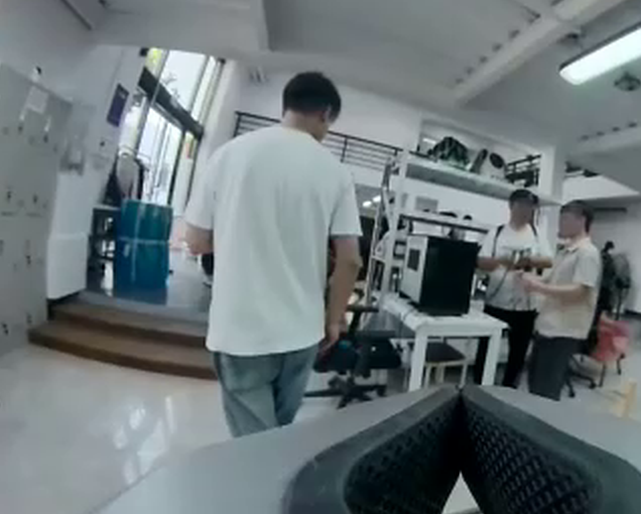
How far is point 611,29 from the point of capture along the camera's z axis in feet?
3.36

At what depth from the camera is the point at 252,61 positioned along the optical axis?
270.6 centimetres

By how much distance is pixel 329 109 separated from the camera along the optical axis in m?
0.96

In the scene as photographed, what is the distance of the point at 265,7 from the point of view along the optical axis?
6.542 ft

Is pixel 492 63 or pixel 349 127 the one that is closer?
pixel 492 63

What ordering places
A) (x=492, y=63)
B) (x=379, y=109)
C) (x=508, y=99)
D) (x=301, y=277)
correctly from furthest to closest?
(x=379, y=109) > (x=508, y=99) > (x=492, y=63) > (x=301, y=277)

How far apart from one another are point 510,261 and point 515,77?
5.638 ft

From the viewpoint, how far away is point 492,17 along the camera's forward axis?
1477 millimetres

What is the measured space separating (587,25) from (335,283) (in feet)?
7.31

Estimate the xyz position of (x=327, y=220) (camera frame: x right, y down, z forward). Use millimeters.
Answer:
(18, -107, 925)

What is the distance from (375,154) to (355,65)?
185.88 inches

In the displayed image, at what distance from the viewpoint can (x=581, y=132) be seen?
7.947 feet

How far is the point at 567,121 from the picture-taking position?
92.74 inches

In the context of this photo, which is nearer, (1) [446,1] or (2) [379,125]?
(1) [446,1]

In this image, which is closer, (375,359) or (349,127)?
(375,359)

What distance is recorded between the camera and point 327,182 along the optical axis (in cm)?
89.3

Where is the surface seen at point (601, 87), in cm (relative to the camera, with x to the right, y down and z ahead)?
(224.0, -150.0, 159.1)

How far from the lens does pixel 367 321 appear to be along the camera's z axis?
2185 mm

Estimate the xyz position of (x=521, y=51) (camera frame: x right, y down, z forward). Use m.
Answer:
(1.247, -1.454, 1.503)

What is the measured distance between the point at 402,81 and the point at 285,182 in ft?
7.98

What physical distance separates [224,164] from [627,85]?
227.2 cm

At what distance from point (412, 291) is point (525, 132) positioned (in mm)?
2536

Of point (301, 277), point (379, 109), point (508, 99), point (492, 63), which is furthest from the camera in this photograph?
point (379, 109)
